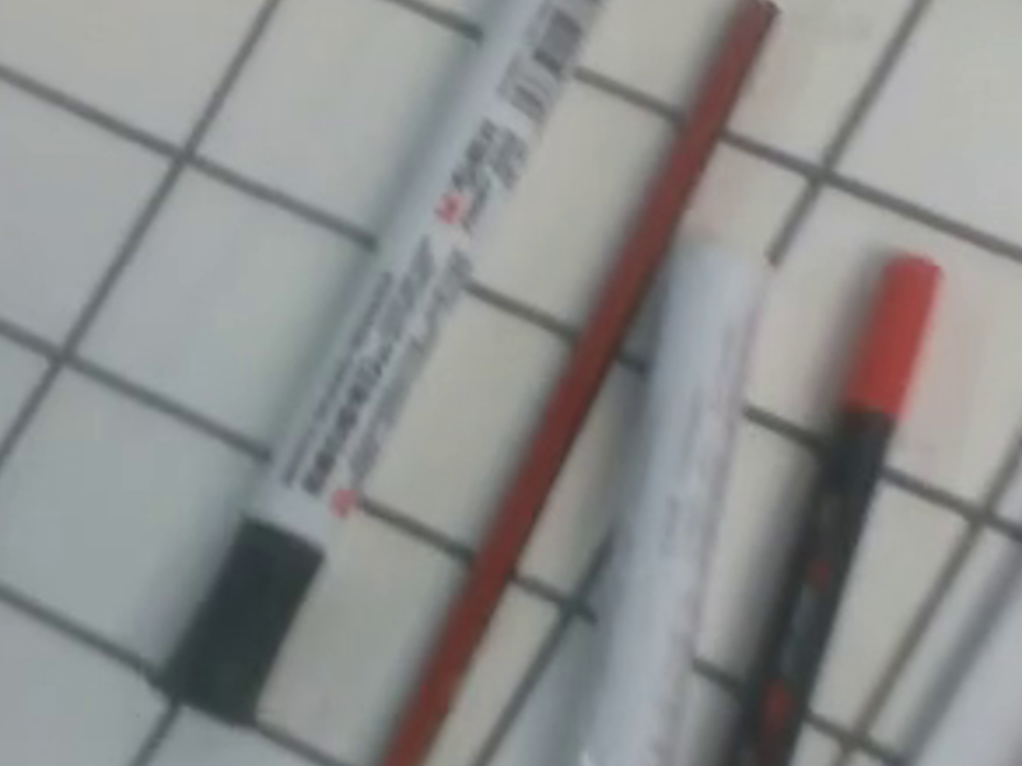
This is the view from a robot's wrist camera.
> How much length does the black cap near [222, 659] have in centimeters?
3.1 cm
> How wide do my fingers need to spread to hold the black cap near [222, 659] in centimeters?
1.3 cm
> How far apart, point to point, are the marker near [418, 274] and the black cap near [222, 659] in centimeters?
7.1 cm
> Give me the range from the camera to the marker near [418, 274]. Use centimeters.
34.1 cm
